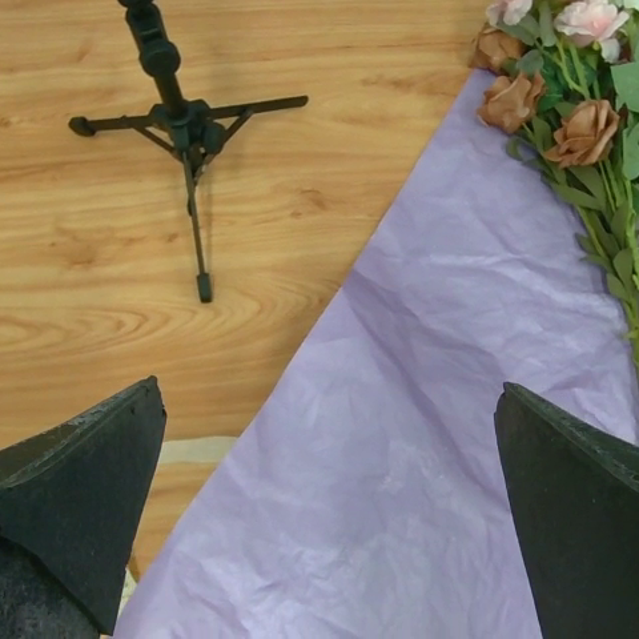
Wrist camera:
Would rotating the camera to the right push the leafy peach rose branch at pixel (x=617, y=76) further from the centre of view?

no

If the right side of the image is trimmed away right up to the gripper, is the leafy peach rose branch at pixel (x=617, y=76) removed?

yes

